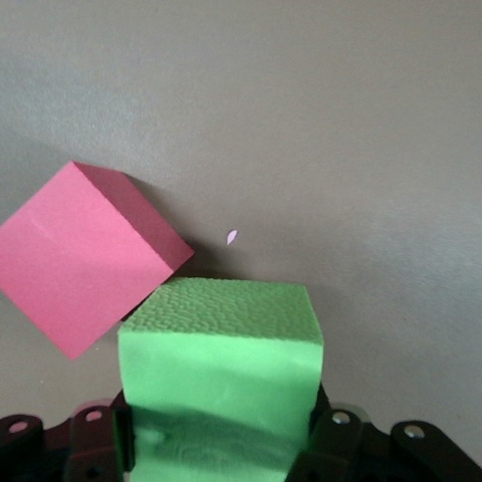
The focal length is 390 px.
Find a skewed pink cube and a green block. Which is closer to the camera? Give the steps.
Skewed pink cube: at (86, 248), depth: about 15.5 cm
Green block: at (221, 355), depth: about 11.2 cm
Compare the depths: 11.2 < 15.5
Closer to the camera: green block
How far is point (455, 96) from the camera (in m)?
0.209
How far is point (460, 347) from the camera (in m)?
0.228
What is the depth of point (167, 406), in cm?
11.6
